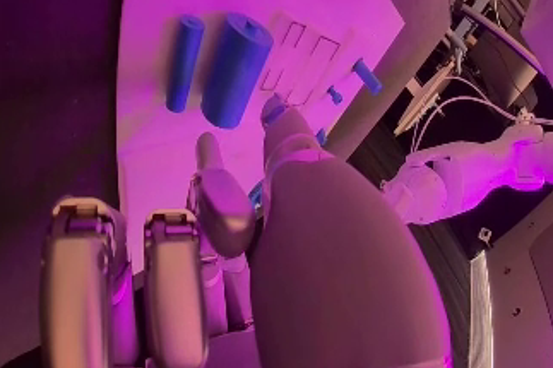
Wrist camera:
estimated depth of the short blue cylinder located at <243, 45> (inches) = 5
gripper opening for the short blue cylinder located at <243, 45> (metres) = 0.03
